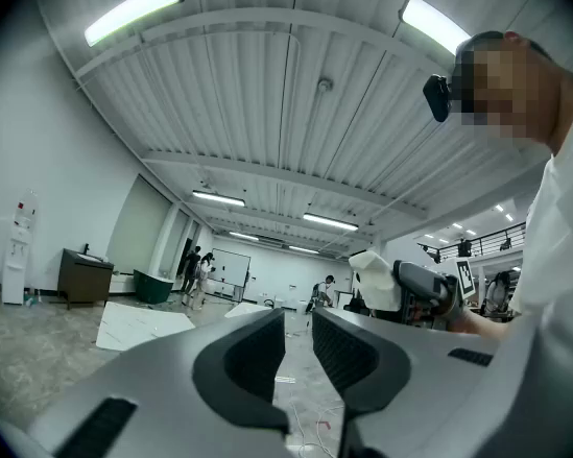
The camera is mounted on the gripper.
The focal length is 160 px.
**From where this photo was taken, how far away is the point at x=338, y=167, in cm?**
215.5 centimetres

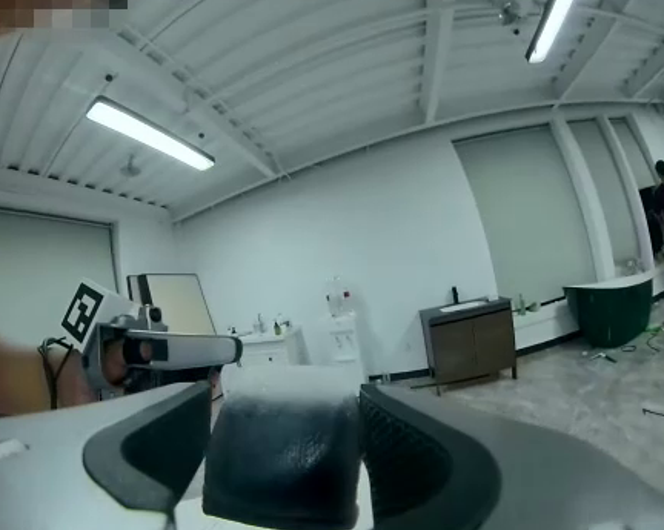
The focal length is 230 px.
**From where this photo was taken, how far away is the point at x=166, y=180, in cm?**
246.3 centimetres

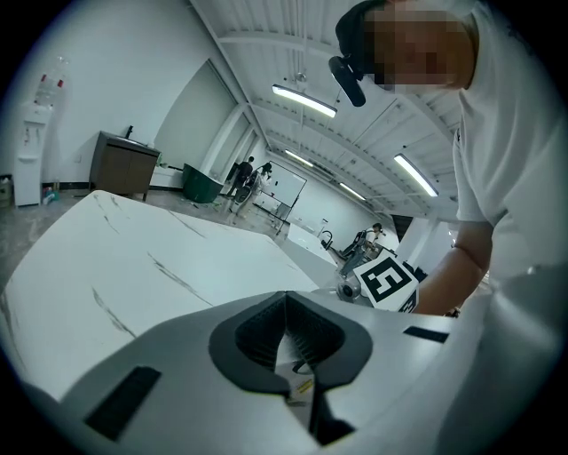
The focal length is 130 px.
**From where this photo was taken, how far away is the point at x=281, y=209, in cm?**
399.6 centimetres

